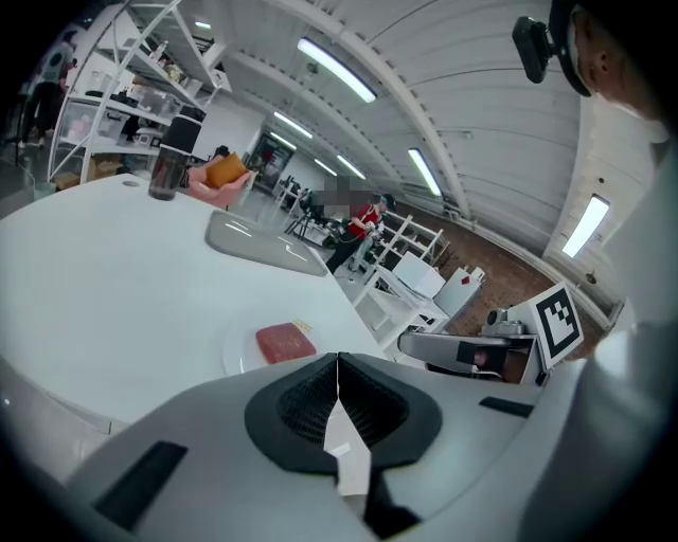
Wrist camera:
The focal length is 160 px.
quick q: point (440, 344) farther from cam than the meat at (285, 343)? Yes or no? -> No.
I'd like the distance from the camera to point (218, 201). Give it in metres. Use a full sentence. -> Point (218, 201) has a depth from the camera of 1.629 m.
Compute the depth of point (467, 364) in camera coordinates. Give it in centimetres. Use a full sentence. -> Point (467, 364) lies at roughly 11.1 cm from the camera.
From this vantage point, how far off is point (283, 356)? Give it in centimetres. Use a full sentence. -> The distance from the camera to point (283, 356) is 16.9 cm.
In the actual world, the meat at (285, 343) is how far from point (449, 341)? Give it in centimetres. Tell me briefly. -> Straight-line distance, the meat at (285, 343) to point (449, 341): 18.2 cm.
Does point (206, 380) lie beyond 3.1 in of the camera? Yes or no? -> Yes.
